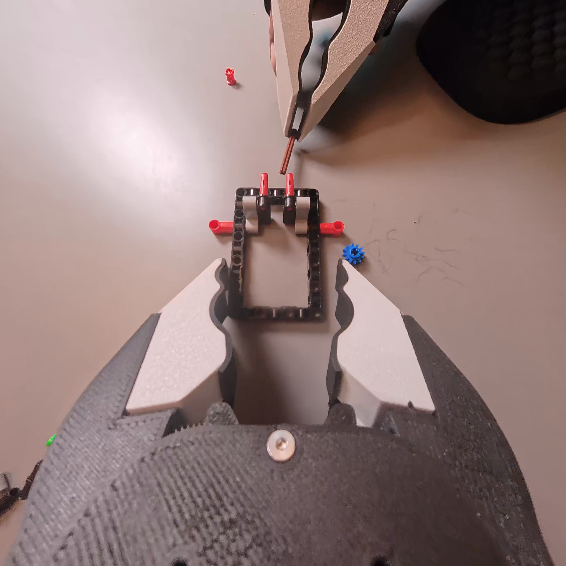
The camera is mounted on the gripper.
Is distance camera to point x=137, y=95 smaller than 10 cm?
no
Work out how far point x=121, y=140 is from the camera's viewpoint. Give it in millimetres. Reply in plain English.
Measured from the camera, point x=121, y=140 is 178 mm away.
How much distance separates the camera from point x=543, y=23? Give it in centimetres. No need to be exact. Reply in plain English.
The depth of point x=543, y=23 is 19 cm.
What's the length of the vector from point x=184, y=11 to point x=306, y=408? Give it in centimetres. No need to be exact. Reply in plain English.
The direct distance between point x=184, y=11 and point x=306, y=408 works out to 34 cm.
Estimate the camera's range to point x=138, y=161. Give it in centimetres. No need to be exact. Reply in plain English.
Measured from the camera, point x=138, y=161 is 17 cm away.
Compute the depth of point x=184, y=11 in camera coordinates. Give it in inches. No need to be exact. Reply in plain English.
The range from the camera to point x=184, y=11 is 8 in.
